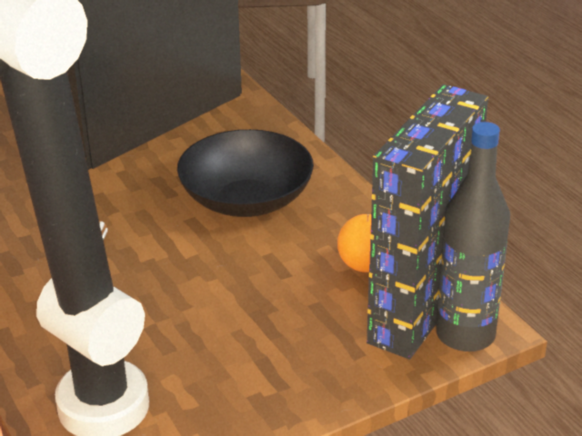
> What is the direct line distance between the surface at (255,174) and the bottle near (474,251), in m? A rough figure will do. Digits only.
0.5
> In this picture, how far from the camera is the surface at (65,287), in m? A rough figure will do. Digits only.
1.3
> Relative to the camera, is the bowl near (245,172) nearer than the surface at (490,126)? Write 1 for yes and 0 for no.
0
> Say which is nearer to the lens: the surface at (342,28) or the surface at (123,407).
surface at (123,407)
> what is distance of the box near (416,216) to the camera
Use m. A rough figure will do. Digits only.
1.3
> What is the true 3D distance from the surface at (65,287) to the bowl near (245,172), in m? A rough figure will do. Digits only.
0.6
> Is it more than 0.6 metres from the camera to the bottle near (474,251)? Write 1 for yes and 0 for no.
1
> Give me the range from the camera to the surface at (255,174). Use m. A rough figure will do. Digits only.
1.8
